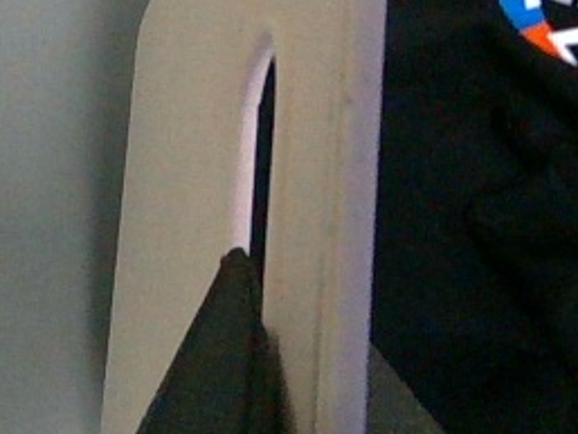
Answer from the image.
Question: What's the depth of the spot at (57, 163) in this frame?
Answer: 34.7 centimetres.

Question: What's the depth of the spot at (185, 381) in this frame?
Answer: 7.7 centimetres.

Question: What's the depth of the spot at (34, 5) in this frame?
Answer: 35.3 centimetres.

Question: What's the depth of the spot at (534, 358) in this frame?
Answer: 28.7 centimetres.

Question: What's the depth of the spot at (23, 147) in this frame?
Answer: 34.4 centimetres.

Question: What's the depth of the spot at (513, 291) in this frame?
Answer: 29.4 centimetres.

